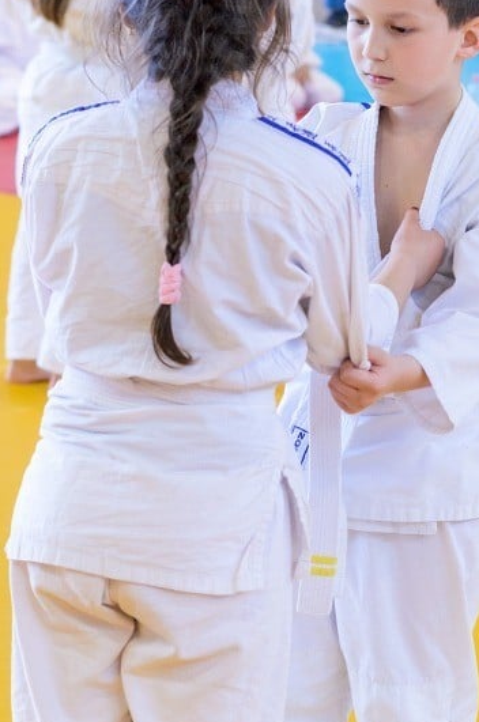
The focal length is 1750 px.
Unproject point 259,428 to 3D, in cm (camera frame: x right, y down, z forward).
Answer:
(2, 7, 176)

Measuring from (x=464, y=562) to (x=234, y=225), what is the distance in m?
0.67

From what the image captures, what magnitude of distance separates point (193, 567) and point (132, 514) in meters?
0.08

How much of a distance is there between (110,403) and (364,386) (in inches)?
11.2

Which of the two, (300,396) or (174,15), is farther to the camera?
(300,396)

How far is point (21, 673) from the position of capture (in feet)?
5.97

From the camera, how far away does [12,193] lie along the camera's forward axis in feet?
23.2

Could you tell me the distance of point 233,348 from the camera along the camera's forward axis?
1707mm

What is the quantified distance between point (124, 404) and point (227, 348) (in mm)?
119

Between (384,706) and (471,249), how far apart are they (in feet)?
1.87

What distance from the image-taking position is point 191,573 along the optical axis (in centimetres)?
171

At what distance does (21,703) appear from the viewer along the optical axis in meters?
1.82

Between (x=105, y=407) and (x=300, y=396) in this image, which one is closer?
(x=105, y=407)

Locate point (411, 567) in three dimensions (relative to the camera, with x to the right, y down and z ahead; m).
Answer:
(0.21, 0.25, 2.14)

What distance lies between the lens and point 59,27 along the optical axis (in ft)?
14.9

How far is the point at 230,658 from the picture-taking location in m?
1.76

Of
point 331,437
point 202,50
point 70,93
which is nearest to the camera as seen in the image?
point 202,50

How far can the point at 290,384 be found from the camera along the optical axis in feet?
7.74

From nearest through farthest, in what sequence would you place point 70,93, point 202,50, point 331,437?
point 202,50, point 331,437, point 70,93

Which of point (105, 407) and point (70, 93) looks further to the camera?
point (70, 93)

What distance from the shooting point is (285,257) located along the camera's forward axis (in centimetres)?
170

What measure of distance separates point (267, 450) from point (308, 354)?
14cm

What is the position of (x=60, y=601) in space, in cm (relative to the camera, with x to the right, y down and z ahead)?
(-18, 24, 176)
